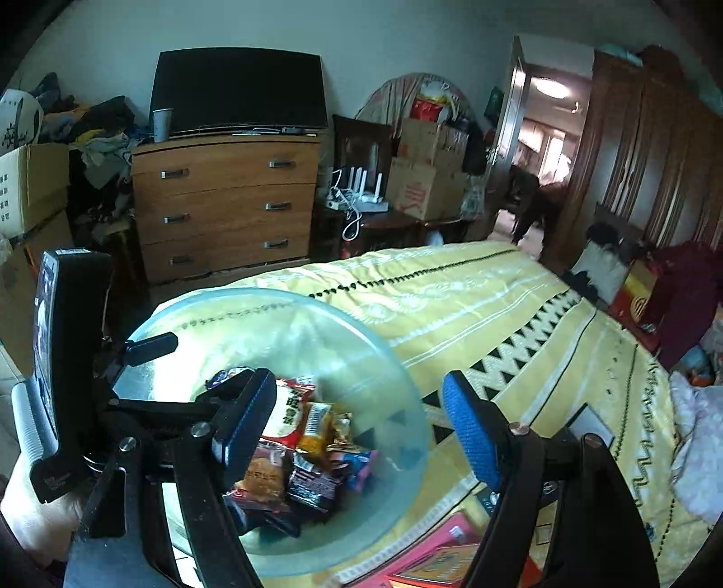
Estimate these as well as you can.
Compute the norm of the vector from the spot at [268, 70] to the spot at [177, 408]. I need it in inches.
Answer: approx 57 inches
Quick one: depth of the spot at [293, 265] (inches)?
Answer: 51 inches from the camera.
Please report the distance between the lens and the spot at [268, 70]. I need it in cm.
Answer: The camera is 91 centimetres from the spot at [268, 70].
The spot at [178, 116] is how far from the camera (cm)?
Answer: About 74 centimetres from the camera.
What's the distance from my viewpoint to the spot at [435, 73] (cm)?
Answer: Somewhere near 145 centimetres.
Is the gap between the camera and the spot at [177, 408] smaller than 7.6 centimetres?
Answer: Nope.
